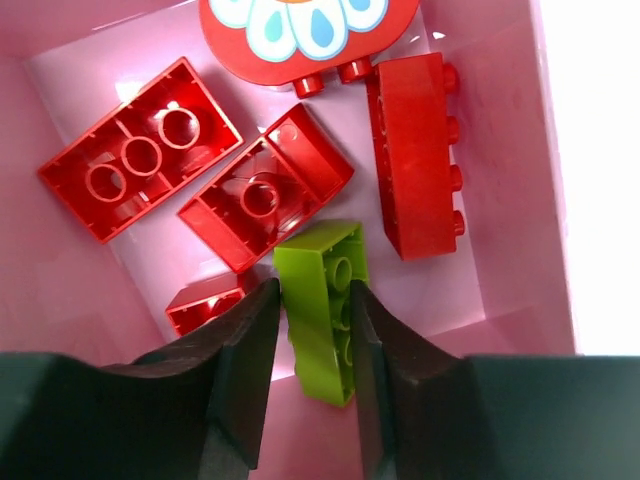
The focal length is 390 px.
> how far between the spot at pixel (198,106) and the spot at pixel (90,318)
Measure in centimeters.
8.3
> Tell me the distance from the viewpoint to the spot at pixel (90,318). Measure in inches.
5.4
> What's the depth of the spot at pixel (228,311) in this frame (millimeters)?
107
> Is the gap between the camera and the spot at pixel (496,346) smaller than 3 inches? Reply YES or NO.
NO
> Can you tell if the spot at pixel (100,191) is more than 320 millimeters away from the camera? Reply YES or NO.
NO
